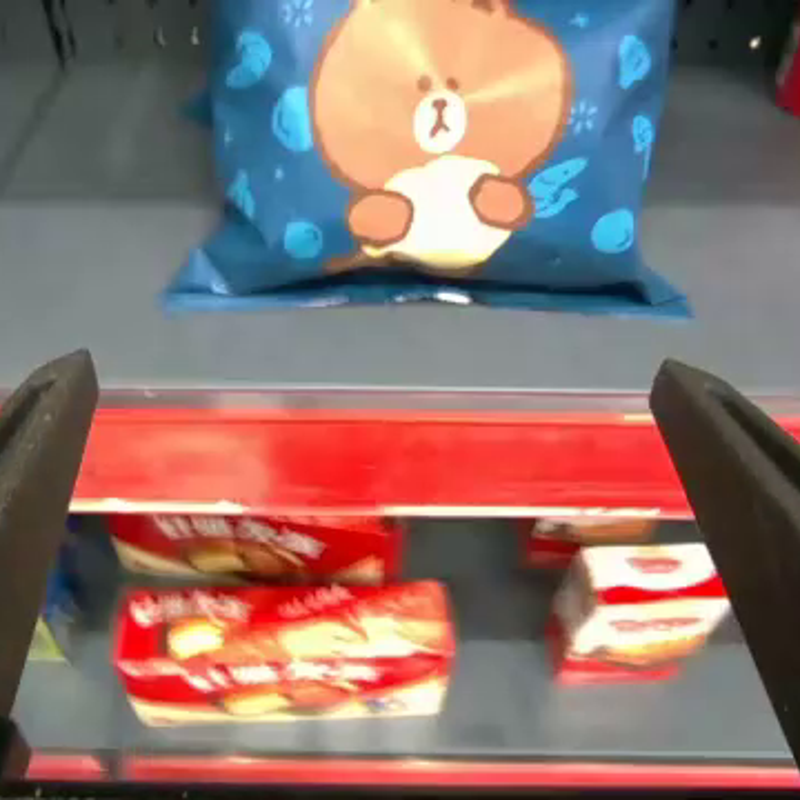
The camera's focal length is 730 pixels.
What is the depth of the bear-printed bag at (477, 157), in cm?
29.6
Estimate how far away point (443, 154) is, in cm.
27.5
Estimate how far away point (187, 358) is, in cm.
28.6
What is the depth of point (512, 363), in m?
0.286
